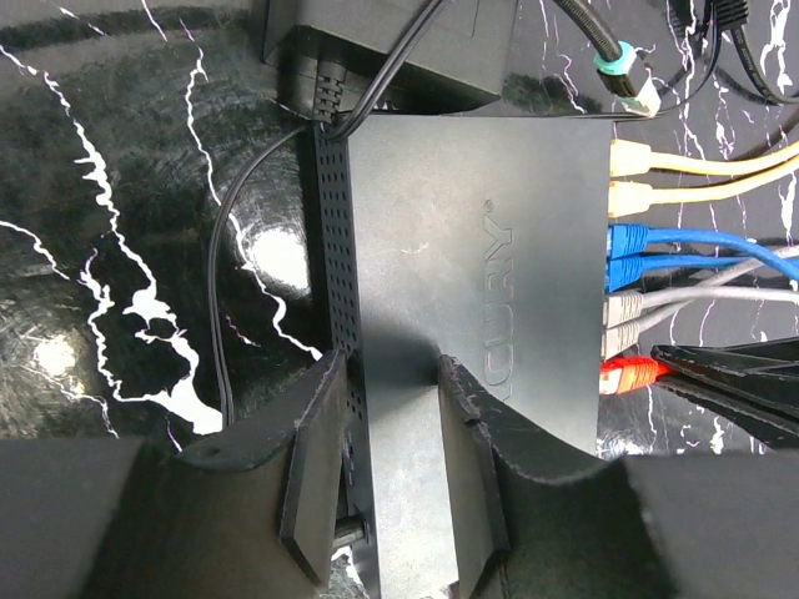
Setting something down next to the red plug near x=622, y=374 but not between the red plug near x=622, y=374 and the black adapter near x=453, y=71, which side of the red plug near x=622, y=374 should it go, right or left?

right

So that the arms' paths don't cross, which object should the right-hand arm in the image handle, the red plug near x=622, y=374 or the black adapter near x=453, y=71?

the red plug

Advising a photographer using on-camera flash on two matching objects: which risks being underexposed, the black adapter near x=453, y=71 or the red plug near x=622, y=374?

the red plug

